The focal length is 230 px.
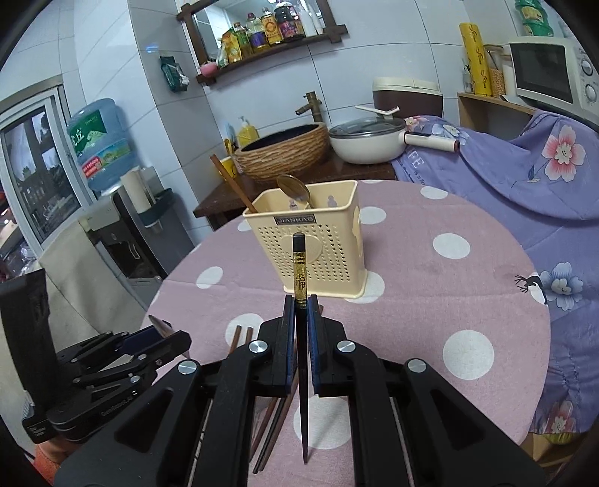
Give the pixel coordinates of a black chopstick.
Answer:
(299,269)

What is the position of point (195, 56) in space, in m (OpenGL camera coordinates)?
(-0.553, 0.986, -0.835)

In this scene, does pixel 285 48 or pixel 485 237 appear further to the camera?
pixel 285 48

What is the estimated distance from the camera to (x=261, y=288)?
401mm

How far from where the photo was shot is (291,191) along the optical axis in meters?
0.307

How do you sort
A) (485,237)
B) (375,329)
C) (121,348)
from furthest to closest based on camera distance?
(485,237) → (375,329) → (121,348)

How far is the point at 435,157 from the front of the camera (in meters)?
0.580

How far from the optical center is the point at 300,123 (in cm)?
104.0

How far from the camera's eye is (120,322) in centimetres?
85.5

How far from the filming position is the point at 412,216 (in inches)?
17.15

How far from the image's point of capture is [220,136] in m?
1.121

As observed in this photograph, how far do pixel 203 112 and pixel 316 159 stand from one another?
2.257 ft

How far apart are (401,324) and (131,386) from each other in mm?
292

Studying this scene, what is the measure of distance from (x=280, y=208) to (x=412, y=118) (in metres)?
0.708

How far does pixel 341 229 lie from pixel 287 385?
205 mm

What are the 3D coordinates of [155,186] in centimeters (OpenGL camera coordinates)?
(-64.3, 24.7, -87.1)

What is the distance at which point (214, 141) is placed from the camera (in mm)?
1073

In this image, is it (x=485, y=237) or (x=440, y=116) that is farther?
(x=440, y=116)
